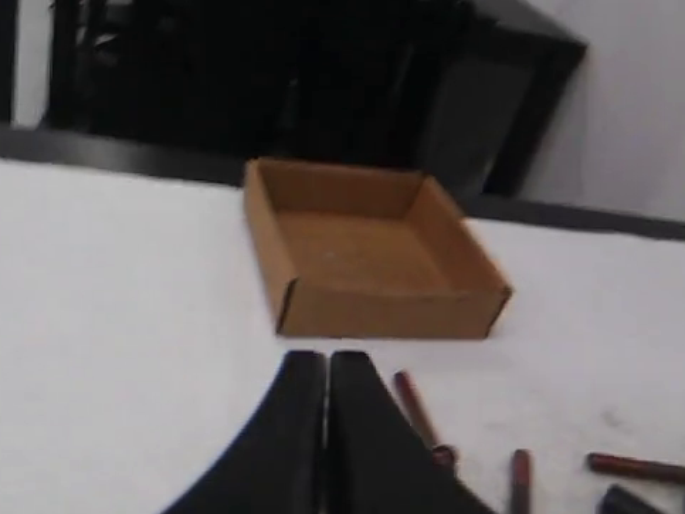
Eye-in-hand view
pixel (548, 138) vs pixel (336, 254) depth delta ... 39.5 inches
the box @ (380, 311) depth (from camera) ... 17.0 inches
depth of pixel (3, 39) ... 53.1 inches
depth of pixel (6, 181) ... 19.3 inches
